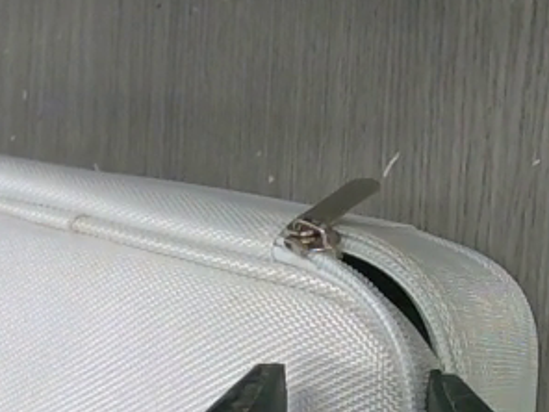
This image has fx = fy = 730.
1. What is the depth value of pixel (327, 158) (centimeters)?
27.1 cm
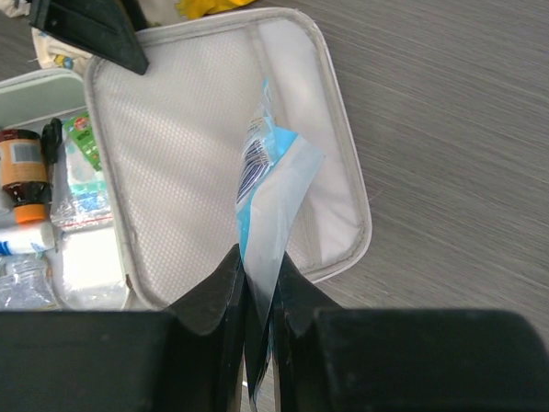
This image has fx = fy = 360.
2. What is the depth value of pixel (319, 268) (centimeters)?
34.0 cm
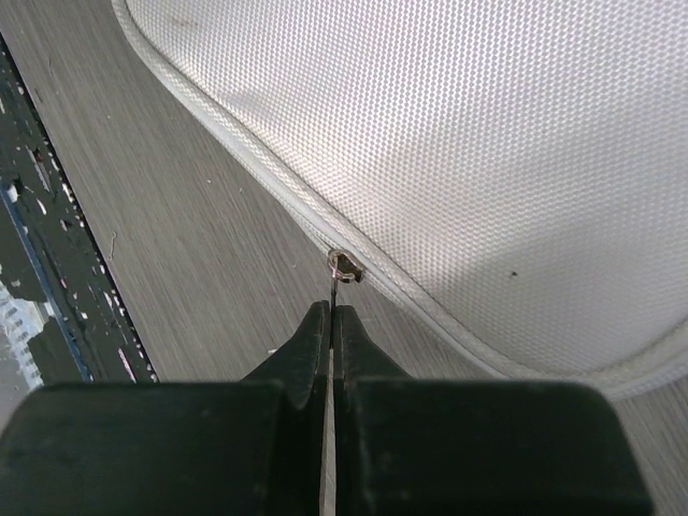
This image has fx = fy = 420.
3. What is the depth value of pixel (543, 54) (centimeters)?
10.4 cm
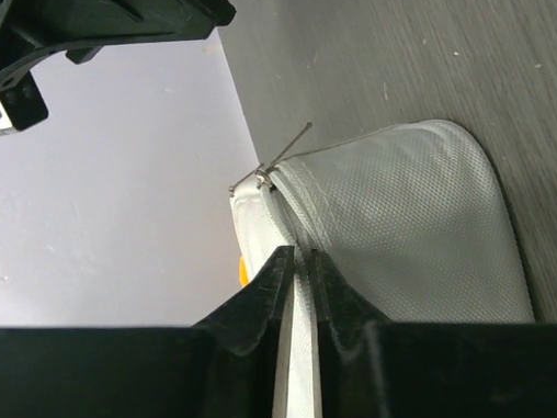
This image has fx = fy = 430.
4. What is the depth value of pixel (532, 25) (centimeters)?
13.4 cm
